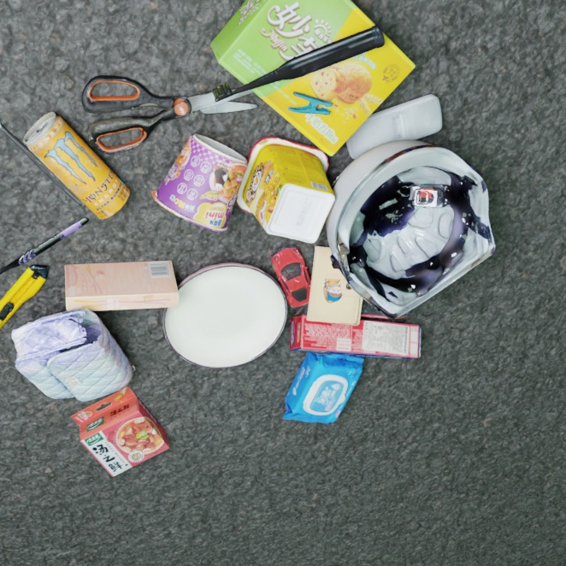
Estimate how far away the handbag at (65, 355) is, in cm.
113.7
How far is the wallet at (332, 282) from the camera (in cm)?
118.6
